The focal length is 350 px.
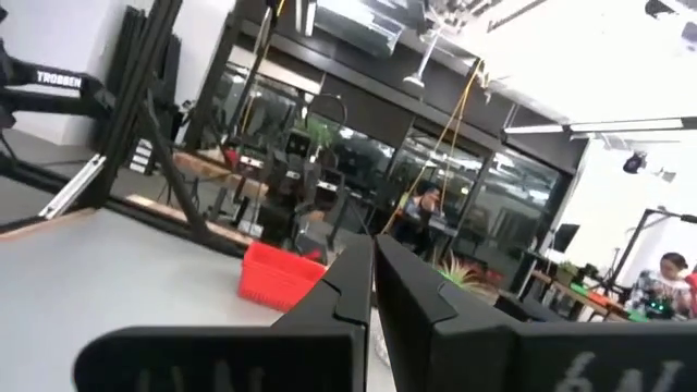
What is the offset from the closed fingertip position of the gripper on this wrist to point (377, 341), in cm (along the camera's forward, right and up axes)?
(49.9, 4.2, -23.7)

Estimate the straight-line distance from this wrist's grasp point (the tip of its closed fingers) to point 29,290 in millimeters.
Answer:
483

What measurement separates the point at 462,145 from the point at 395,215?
128.7 centimetres

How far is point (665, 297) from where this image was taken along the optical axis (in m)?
2.740

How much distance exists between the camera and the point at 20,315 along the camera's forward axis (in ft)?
1.189

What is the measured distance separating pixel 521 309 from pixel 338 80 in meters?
3.089

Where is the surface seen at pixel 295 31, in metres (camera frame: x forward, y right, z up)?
(4.044, -0.583, 1.854)

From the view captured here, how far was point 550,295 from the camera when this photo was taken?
11.119ft

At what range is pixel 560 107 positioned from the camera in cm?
411.7

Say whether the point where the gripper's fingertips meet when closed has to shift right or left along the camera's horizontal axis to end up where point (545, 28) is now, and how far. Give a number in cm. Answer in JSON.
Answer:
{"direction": "right", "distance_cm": 172.9}

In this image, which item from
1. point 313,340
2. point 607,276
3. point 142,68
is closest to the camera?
point 313,340

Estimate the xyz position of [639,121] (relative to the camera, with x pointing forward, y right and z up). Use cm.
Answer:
(302.3, 253.6, 61.6)

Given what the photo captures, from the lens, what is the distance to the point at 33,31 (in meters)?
3.033

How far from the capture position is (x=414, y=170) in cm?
441.4

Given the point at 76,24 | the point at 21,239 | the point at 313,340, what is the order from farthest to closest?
the point at 76,24, the point at 21,239, the point at 313,340

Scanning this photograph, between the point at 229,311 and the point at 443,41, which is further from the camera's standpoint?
the point at 443,41

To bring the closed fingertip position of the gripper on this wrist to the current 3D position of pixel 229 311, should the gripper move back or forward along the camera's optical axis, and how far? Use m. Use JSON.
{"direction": "forward", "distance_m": 0.424}

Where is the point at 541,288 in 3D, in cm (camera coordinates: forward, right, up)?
(363.9, 202.3, -98.7)

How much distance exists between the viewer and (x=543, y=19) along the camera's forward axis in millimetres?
2972

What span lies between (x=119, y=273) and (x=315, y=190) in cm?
31.7

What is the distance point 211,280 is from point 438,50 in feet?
13.828

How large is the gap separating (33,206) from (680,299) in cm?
376.7

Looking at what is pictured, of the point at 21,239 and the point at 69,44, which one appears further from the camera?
the point at 69,44

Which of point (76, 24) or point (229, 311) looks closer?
point (229, 311)

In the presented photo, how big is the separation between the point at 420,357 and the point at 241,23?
4.026 metres

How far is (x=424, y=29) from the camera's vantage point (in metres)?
3.277

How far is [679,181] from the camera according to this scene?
3.762 m
